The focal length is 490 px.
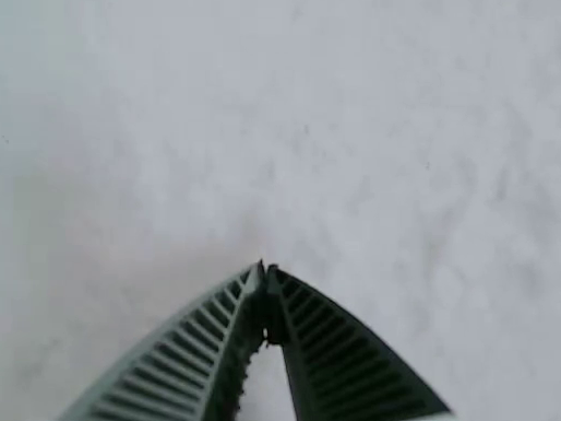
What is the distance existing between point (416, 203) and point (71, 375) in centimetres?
11.4

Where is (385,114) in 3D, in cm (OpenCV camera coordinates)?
(3.4, -3.1, 15.6)

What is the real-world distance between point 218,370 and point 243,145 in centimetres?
8.5

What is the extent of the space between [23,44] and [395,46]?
13.9 cm

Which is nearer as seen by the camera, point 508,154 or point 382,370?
point 382,370

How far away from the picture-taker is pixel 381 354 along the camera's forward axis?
0.10 metres

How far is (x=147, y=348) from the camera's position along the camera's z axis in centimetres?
9.5

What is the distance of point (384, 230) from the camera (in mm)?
145

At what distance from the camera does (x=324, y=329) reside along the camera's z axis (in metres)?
0.10

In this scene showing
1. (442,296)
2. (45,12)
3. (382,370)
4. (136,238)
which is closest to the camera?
(382,370)

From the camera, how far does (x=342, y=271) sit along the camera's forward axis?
144 millimetres

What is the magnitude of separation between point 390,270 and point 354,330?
0.144 ft

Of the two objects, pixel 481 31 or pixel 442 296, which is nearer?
pixel 442 296

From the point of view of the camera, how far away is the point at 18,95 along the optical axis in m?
0.18

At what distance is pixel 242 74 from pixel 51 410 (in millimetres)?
119

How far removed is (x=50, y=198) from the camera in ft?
0.55

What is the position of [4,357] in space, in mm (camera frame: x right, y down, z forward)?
(-84, 45, 155)

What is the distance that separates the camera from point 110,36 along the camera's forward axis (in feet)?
0.60

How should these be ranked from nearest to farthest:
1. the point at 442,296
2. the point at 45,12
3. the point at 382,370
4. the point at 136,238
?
the point at 382,370, the point at 442,296, the point at 136,238, the point at 45,12

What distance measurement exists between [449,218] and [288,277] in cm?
5.4

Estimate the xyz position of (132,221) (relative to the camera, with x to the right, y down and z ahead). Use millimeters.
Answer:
(-48, 3, 160)

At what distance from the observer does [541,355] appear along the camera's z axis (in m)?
0.13

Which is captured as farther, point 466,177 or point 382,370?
point 466,177
